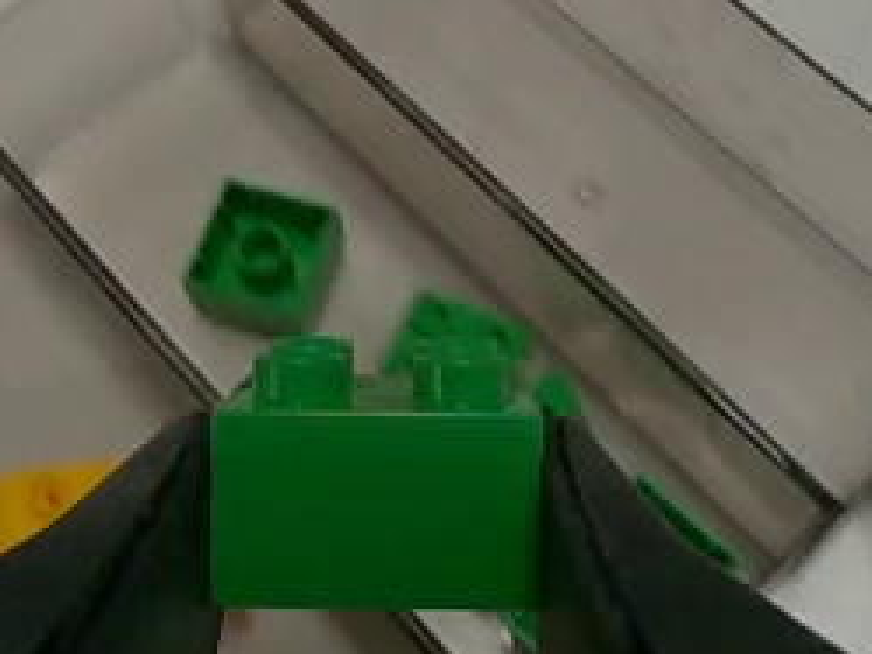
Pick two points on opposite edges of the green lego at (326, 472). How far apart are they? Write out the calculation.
Physical size: about 3.1 cm
Opposite edges: (211, 472), (537, 472)
Apparent size = 537 - 211 = 326 px
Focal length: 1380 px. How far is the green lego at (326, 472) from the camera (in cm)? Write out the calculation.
Distance = focal length * physical size / apparent size = 1380 * 3.1 / 326 = 13.1 cm
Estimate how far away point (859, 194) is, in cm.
34.3
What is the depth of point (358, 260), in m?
0.373
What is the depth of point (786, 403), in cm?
35.0
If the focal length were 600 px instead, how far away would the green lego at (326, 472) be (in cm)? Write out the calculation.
Distance = focal length * physical size / apparent size = 600 * 3.1 / 326 = 5.7 cm
